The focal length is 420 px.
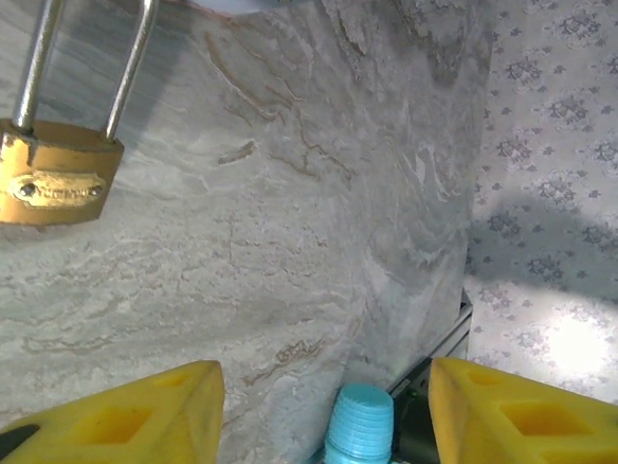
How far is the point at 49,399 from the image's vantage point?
0.136 metres

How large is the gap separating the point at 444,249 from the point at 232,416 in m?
0.352

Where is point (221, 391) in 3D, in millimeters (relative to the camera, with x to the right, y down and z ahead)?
(-19, 35, 92)

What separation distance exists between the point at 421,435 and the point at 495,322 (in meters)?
0.332

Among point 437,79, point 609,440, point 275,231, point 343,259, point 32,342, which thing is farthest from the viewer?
point 437,79

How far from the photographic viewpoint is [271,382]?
0.239 meters

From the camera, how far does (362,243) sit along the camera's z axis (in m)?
0.311

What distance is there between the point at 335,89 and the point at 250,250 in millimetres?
108

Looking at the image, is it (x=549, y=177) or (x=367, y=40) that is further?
(x=549, y=177)

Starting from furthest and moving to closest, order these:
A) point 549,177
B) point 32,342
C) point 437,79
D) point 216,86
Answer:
point 549,177, point 437,79, point 216,86, point 32,342

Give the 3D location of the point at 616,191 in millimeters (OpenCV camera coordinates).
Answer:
(399, -53, 530)

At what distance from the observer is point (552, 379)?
22.94 inches

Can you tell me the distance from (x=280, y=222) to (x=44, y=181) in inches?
5.13

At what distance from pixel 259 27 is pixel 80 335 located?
0.150m

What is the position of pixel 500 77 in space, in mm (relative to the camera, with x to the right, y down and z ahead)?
(280, -225, 598)

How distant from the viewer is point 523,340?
1.975 feet

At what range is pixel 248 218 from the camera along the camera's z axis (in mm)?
205

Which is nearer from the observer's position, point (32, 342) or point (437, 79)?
point (32, 342)

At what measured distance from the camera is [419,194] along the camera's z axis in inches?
15.47

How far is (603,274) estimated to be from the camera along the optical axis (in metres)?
0.543

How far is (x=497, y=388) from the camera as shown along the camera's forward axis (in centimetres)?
7.4

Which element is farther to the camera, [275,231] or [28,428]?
[275,231]
